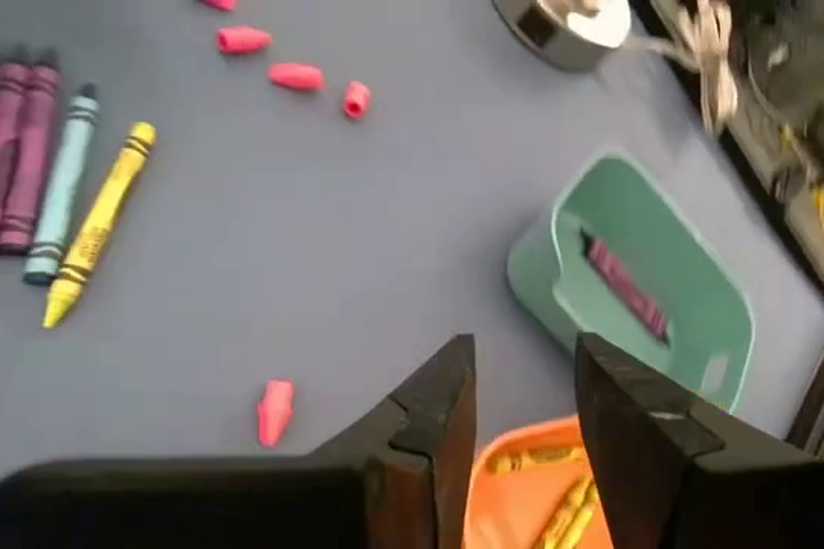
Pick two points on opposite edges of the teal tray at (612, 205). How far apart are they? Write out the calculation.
Real size ≈ 16.0 cm
Edge pixels: (553, 208), (739, 394)
Size in pixels = √((739 − 553)² + (394 − 208)²) = 263 px
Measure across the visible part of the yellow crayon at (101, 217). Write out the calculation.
Real size ≈ 9.2 cm
Edge pixels: (47, 326), (148, 124)
Size in pixels = √((148 − 47)² + (326 − 124)²) = 226 px
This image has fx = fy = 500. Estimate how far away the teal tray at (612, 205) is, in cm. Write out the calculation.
Depth = focal length × real size / size in pixels = 500 × 16.0 / 263 = 30.4 cm
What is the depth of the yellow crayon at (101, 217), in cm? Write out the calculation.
Depth = focal length × real size / size in pixels = 500 × 9.2 / 226 = 20.4 cm
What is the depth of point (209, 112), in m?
0.238
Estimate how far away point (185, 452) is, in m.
0.190
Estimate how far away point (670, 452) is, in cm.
6.3
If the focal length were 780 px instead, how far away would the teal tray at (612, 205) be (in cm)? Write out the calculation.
Depth = focal length × real size / size in pixels = 780 × 16.0 / 263 = 47.5 cm
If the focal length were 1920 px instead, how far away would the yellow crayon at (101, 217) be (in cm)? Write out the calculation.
Depth = focal length × real size / size in pixels = 1920 × 9.2 / 226 = 78.2 cm
